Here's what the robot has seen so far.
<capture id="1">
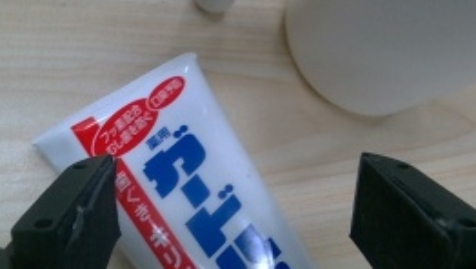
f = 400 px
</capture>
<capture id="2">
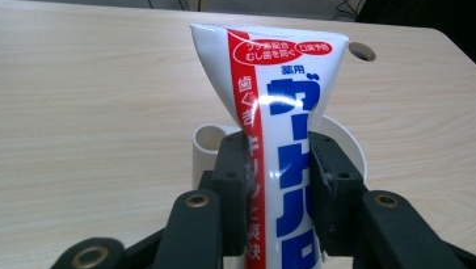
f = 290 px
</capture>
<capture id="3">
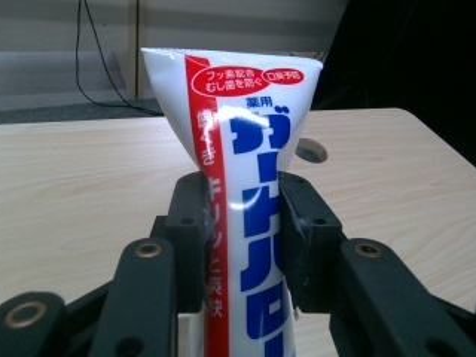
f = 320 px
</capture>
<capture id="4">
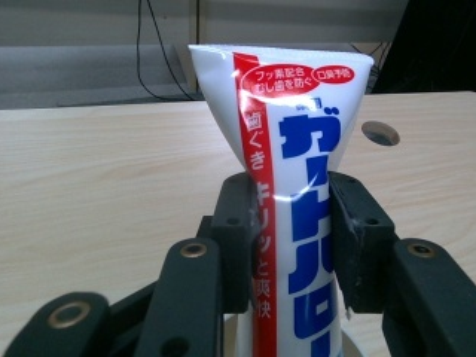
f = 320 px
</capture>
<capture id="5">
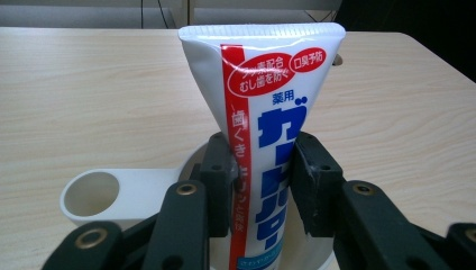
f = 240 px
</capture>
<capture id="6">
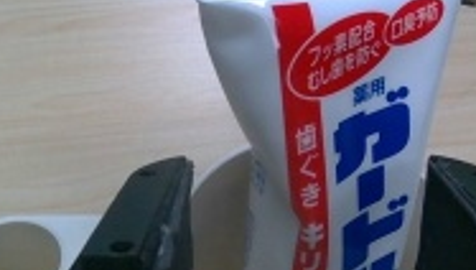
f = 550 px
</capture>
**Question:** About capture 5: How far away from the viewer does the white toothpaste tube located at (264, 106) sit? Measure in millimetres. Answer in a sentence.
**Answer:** The white toothpaste tube located at (264, 106) has a depth from the camera of 75 millimetres.

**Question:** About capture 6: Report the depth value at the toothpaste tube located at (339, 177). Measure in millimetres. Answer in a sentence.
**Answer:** The distance from the camera to the toothpaste tube located at (339, 177) is 106 millimetres.

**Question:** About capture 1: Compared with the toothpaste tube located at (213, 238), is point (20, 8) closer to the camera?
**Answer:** no

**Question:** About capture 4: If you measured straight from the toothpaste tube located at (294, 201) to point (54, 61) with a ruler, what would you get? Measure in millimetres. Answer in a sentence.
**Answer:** In the real scene, the toothpaste tube located at (294, 201) and point (54, 61) are separated by 1409 millimetres, point to point.

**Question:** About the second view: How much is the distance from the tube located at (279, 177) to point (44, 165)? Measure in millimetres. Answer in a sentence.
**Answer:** The 3D distance between the tube located at (279, 177) and point (44, 165) comes to 242 millimetres.

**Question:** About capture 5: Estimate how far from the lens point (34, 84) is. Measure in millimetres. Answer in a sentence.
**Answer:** The depth of point (34, 84) is 257 millimetres.

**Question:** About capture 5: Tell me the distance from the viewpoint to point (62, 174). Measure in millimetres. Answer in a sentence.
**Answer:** Point (62, 174) is at a depth of 199 millimetres.

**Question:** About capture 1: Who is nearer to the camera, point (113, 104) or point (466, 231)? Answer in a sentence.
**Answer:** Looking at point (113, 104) and point (466, 231), what sits nearer the lens is point (466, 231).

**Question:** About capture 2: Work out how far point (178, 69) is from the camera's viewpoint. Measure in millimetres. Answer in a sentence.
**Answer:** From the lens, point (178, 69) is about 351 millimetres away.

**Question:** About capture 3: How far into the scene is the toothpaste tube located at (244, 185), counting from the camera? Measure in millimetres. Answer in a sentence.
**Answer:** The toothpaste tube located at (244, 185) lies at roughly 87 millimetres from the camera.

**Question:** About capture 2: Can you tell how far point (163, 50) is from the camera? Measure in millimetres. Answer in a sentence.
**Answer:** Seen from the camera, point (163, 50) lies at a depth of 366 millimetres.

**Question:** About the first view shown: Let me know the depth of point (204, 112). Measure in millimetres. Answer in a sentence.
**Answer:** The depth of point (204, 112) is 128 millimetres.

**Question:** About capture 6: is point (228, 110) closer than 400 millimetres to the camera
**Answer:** yes

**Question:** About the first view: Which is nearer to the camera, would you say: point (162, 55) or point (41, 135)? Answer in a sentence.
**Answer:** The nearer to the camera, of point (162, 55) and point (41, 135), is point (41, 135).

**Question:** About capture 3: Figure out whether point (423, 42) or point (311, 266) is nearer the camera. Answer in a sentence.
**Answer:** Of point (311, 266) and point (423, 42), the camera is closer to point (311, 266).

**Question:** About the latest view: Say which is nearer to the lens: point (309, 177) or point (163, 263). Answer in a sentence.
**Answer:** Between point (309, 177) and point (163, 263), the one closer to the camera is point (163, 263).

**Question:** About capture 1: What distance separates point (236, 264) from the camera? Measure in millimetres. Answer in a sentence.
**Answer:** Point (236, 264) is at a depth of 110 millimetres.

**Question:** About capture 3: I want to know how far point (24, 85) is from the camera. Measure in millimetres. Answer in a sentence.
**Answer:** Point (24, 85) sits 1190 millimetres from the camera.

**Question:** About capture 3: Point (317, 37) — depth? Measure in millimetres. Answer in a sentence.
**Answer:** Point (317, 37) sits 1538 millimetres from the camera.

